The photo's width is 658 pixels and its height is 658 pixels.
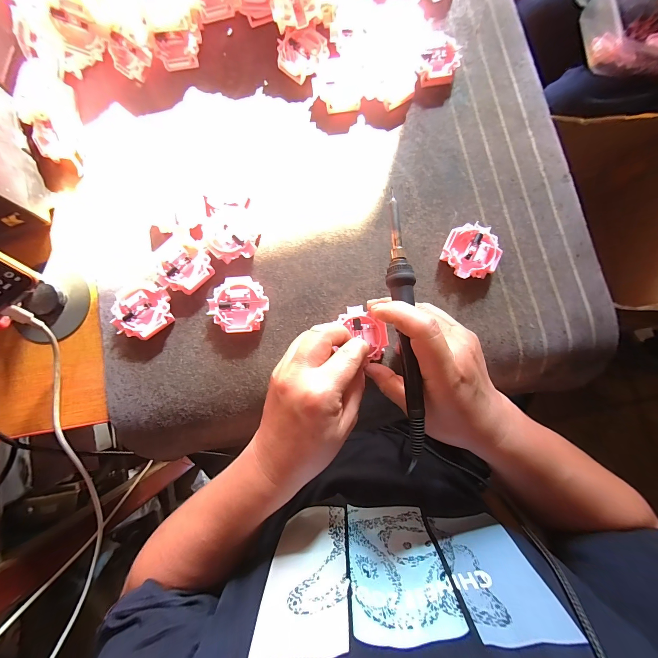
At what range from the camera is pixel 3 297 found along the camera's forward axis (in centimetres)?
22.2

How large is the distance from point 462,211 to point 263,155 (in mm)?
216

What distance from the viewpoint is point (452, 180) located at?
0.958 feet

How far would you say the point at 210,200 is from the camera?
28.1cm

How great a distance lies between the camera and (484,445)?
8.81 inches

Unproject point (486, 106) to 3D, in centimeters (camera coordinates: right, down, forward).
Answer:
(17.3, -24.4, 30.4)

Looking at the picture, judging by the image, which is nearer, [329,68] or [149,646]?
[149,646]

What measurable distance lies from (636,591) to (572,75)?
0.783 m

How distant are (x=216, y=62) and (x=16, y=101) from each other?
206mm

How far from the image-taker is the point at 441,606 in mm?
196

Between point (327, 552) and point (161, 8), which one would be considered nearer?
point (327, 552)

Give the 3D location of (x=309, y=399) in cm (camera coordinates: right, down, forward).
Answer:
(-1.3, 4.9, 19.2)

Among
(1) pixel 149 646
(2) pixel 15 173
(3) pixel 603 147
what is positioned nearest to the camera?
(1) pixel 149 646

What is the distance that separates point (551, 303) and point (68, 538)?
667mm

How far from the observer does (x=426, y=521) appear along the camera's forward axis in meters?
0.282

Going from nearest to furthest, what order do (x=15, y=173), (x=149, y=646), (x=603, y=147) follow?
(x=149, y=646)
(x=15, y=173)
(x=603, y=147)

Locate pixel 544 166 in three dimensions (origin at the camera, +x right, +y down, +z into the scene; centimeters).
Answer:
(22.7, -17.1, 29.4)

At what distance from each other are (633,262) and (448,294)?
2.158 ft

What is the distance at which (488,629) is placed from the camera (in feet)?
0.571

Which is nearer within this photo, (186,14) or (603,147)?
(186,14)

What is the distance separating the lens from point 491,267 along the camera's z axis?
0.269 metres

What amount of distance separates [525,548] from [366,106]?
1.442 feet

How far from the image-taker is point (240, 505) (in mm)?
225
